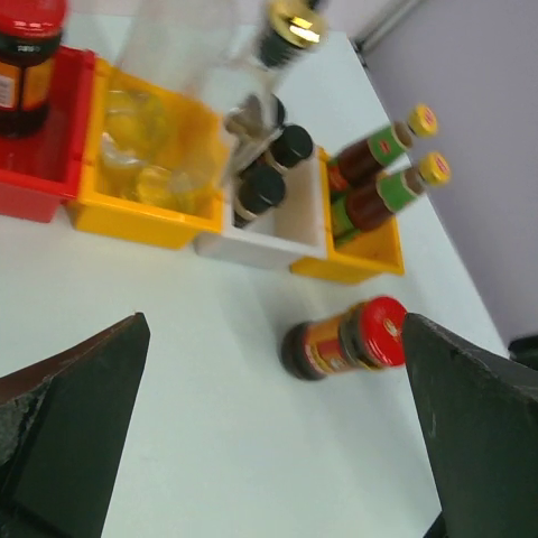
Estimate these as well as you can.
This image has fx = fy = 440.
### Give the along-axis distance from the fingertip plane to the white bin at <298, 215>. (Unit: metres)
0.280 meters

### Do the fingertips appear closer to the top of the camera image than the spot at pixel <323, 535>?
yes

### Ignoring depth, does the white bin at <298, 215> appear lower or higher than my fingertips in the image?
higher

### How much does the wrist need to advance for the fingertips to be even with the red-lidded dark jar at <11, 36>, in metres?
0.220 meters

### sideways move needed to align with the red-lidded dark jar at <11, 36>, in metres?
left: 0.172 meters

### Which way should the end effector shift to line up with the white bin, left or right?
right

